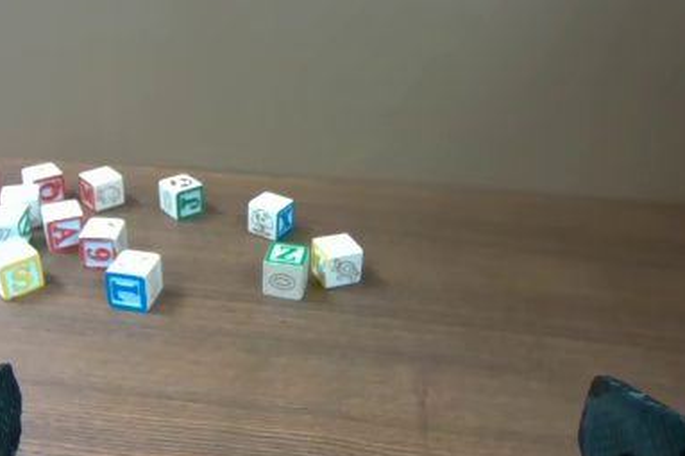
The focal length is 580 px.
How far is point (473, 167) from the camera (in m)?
0.63
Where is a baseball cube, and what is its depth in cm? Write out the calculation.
Position in the image: (337, 254)
Opposite edges: (312, 261), (362, 261)
Span in the image = 362 - 312 = 50 px
Real span ≈ 3.9 cm
Distance = focal length · real span / span in the image = 580 · 3.9 / 50 = 45.2 cm
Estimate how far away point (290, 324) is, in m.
0.41
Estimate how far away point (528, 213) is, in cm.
59.1
